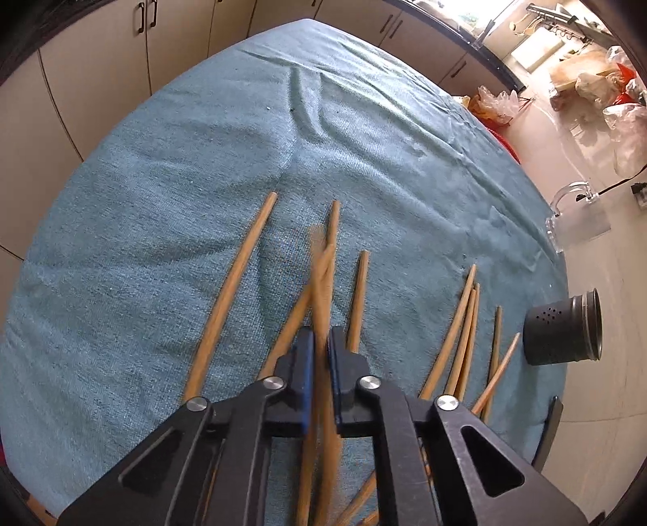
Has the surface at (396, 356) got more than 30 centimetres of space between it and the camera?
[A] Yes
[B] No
[B]
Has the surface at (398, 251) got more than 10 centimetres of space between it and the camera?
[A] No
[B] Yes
[B]
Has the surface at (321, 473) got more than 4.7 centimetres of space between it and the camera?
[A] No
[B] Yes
[B]
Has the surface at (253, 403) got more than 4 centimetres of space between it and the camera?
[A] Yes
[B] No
[A]
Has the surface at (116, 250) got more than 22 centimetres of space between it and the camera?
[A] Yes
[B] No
[B]
